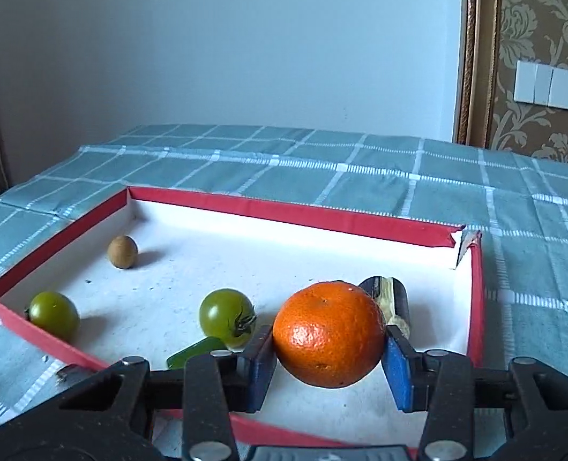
Which has the larger distance to the camera, the red tray at (278, 213) or the orange tangerine at (330, 334)? Answer: It's the red tray.
how about the light switch at (547, 84), is it farther than 70 inches from the camera Answer: nope
Depth estimate for the point at (213, 113), please. A rough figure will do. Answer: That's 35 inches.
